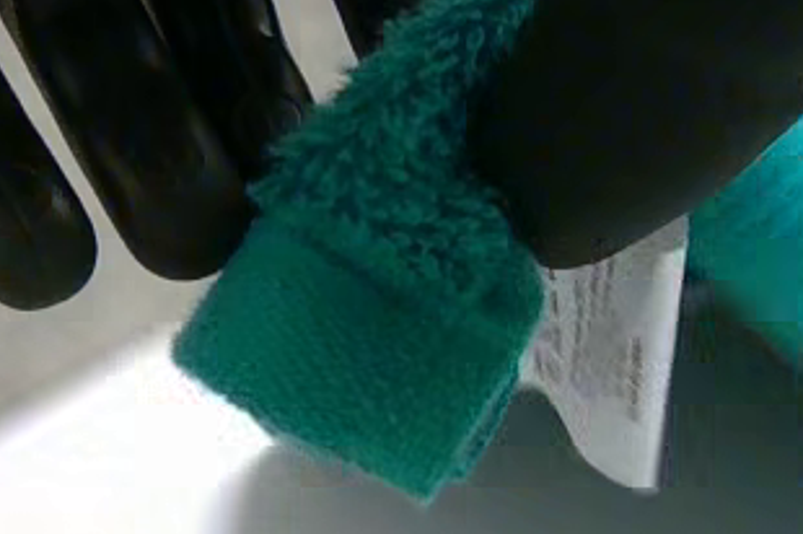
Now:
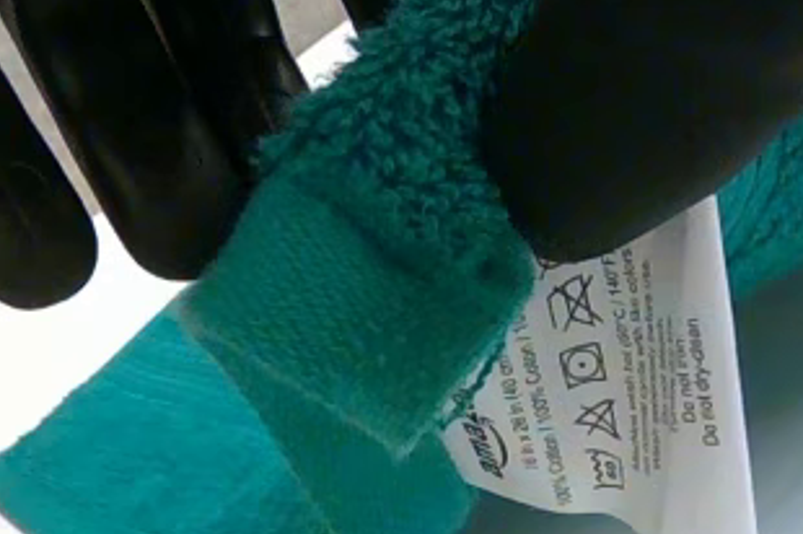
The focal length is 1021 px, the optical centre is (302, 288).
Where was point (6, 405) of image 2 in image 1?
out of view
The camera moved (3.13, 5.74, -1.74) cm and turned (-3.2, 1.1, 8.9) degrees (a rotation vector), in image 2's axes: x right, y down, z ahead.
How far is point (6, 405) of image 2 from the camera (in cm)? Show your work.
In image 1: out of view, so can't triangulate
Depth ≈ 47.0 cm
